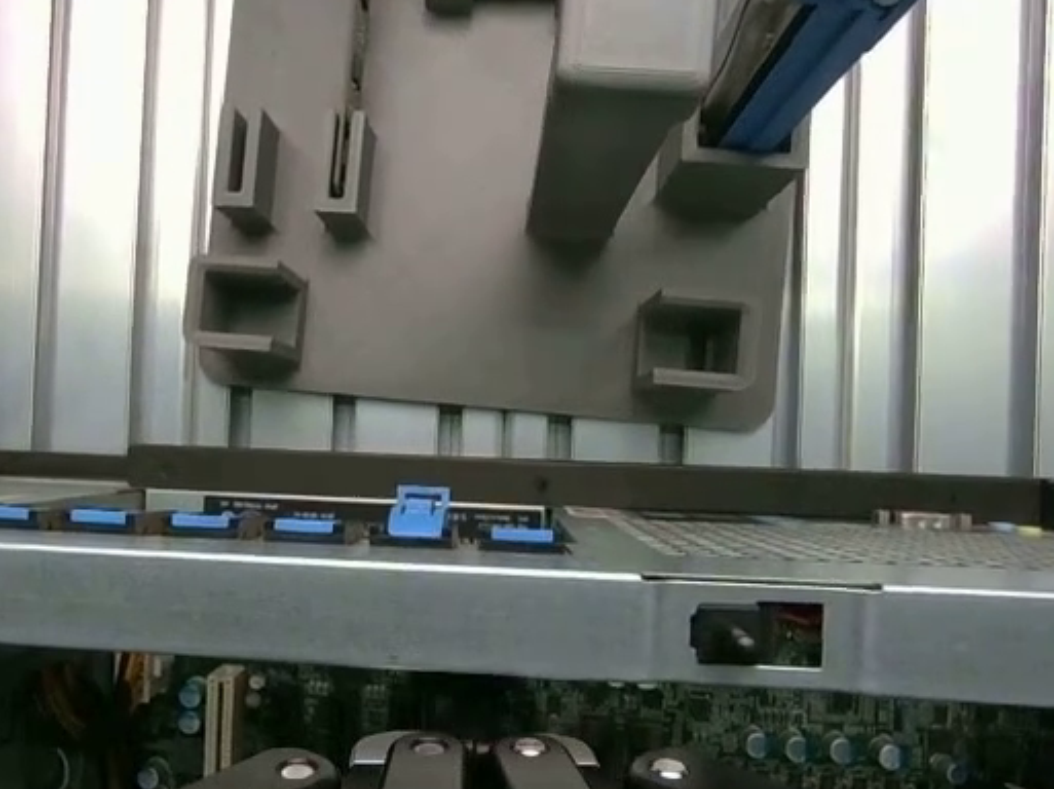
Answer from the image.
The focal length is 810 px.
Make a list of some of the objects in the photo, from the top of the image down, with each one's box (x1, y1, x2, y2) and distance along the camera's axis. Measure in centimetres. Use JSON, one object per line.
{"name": "blue plastic clip", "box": [386, 485, 450, 540], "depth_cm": 16.4}
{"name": "blue plastic clip", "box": [68, 508, 129, 528], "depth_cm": 15.8}
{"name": "blue plastic clip", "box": [171, 512, 236, 532], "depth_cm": 15.6}
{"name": "blue plastic clip", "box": [273, 518, 341, 536], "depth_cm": 15.4}
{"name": "blue plastic clip", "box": [489, 526, 557, 547], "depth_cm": 15.2}

